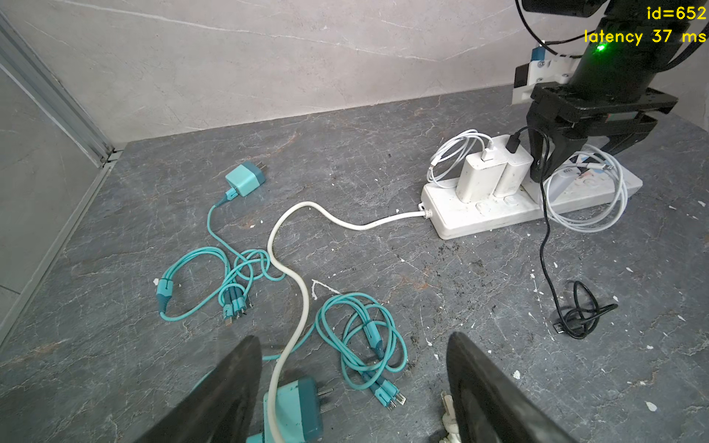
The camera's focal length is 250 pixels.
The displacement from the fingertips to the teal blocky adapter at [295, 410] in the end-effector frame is 0.050 m to the left, 0.150 m down and 0.055 m forward.
